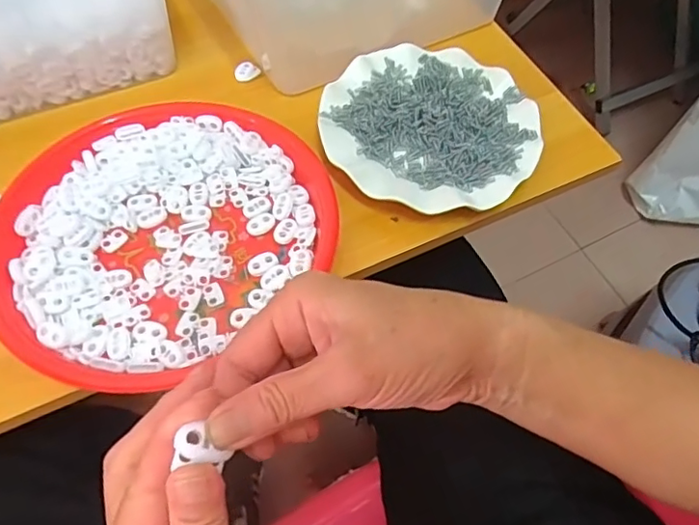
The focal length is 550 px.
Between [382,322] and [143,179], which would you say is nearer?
[382,322]

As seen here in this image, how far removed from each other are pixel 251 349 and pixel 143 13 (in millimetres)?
351

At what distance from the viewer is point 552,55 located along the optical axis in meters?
1.103

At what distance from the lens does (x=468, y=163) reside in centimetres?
44.3

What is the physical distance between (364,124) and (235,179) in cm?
11.5

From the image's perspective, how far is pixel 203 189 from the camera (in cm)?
44.3

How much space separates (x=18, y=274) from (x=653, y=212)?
38.01 inches

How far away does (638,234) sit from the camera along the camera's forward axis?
3.191 feet

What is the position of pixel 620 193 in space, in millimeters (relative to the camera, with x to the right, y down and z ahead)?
(516, -131, 1014)

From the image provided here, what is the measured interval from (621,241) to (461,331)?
0.877 metres

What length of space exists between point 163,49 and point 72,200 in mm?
159

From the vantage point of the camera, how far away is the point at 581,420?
0.251m

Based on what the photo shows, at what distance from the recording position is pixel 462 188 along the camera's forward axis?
17.01 inches

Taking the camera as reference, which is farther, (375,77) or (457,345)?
(375,77)

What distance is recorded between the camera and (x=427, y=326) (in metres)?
0.218

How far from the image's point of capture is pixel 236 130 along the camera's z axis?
0.455 metres

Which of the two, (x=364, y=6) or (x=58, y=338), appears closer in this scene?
(x=58, y=338)

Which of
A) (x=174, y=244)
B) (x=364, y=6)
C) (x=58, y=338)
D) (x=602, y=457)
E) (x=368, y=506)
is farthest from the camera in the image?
(x=364, y=6)

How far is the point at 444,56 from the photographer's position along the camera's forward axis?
49.6cm

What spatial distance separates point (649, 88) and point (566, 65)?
0.195m

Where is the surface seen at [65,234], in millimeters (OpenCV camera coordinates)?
(-202, -20, 414)

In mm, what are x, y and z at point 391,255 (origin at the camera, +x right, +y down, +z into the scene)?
(34, -6, 437)

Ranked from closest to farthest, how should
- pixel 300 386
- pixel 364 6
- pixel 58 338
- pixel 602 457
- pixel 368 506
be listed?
pixel 300 386 < pixel 602 457 < pixel 58 338 < pixel 368 506 < pixel 364 6
